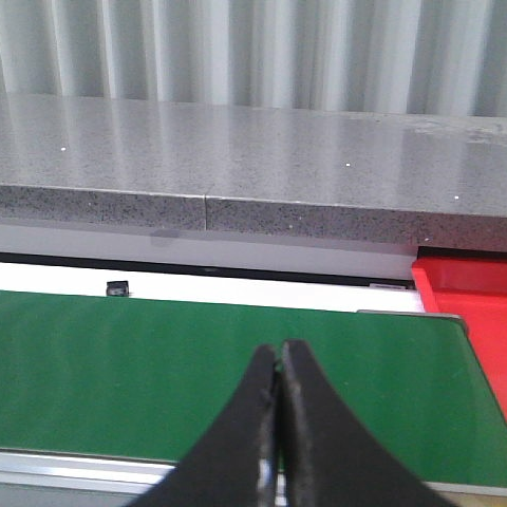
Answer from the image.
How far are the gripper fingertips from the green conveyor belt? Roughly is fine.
24 cm.

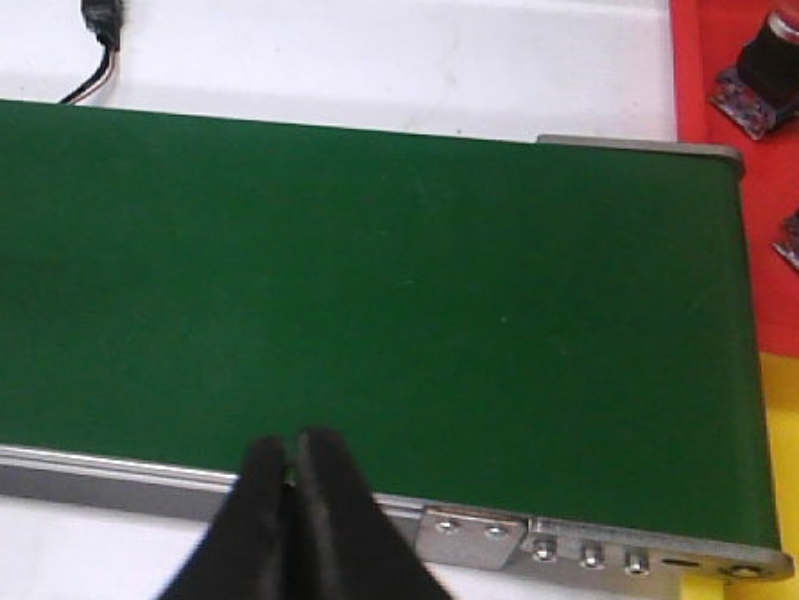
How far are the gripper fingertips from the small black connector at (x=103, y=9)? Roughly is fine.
41 cm.

